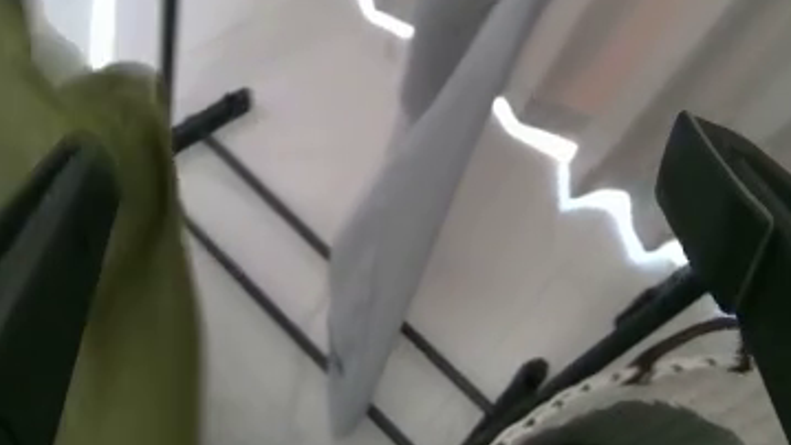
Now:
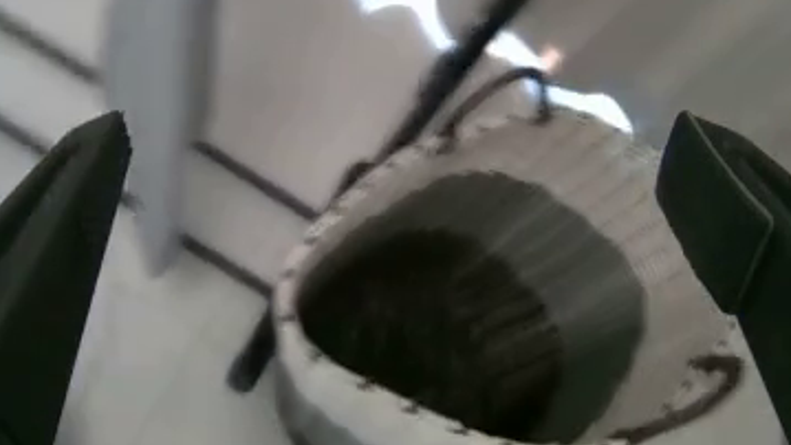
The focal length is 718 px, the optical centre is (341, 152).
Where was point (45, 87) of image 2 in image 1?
[268, 235]
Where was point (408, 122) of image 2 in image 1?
[604, 346]
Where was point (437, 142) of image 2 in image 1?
[633, 372]
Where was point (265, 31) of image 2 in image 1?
[466, 216]
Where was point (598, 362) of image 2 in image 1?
out of view
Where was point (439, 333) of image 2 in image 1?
out of view
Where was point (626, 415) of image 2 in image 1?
out of view
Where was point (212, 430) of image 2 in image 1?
out of view
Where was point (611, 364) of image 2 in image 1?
out of view
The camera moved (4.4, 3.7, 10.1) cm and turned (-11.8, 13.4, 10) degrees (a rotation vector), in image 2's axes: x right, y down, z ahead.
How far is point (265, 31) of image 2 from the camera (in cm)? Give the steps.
Match in image 1: (466, 216)
Lens distortion: small
Without the rotation = (466, 216) rotated by (11.8, -13.4, -10) degrees = (293, 60)
Parallax in y = 60 - 31 = 29 px
Pixels from centre = 60 - 152 = -92 px
Depth = (focal length * move down - pixels from centre * move ahead) / parallax = (718 * 3.7 - (-92) * 10.1) / 29 = (2656.6 - (-929.2)) / 29 = 3585.8 / 29 = 123.6 cm
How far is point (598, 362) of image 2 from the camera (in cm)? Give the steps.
Match in image 1: out of view, so can't triangulate
Estimated depth: about 86.0 cm
